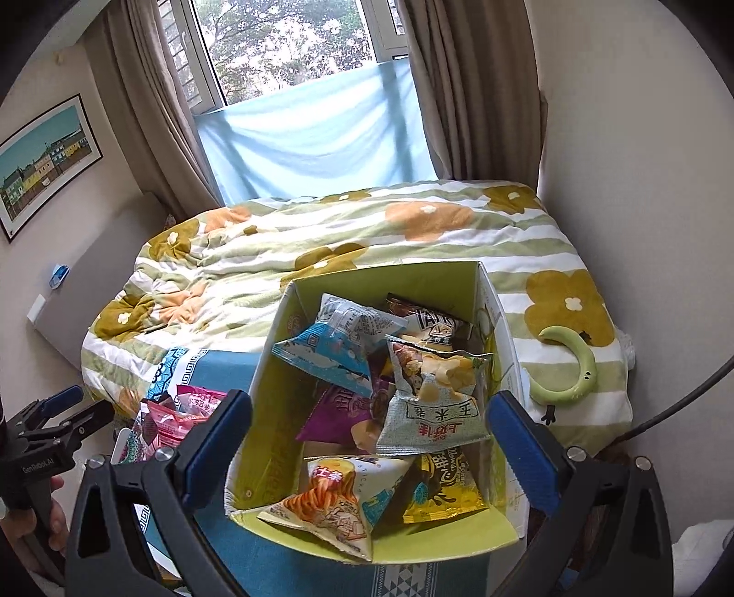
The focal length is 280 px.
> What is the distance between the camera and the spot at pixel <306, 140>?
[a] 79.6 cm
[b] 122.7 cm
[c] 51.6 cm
b
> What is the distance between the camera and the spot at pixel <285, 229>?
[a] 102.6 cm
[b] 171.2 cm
a
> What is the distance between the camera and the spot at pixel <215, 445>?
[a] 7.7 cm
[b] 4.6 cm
a
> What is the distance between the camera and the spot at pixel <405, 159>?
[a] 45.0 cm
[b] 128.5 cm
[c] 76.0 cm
b
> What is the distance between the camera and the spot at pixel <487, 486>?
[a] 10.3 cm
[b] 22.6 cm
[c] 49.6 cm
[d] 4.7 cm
b
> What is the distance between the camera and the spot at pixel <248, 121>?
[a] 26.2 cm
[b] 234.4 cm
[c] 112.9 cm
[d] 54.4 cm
c
